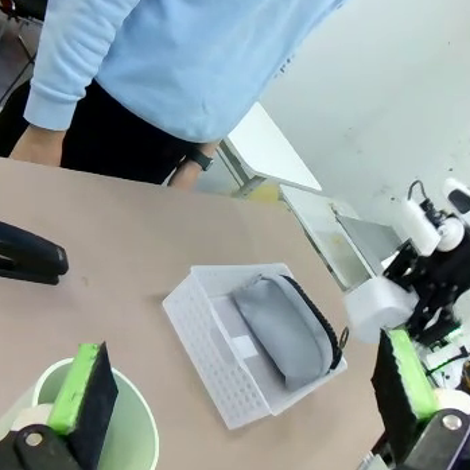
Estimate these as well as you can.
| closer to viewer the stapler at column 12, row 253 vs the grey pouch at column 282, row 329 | stapler |
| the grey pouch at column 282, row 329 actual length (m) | 0.184 |
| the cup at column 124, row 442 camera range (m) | 0.292 |
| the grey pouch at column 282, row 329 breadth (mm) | 108 |
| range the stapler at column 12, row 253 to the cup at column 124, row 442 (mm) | 238 |
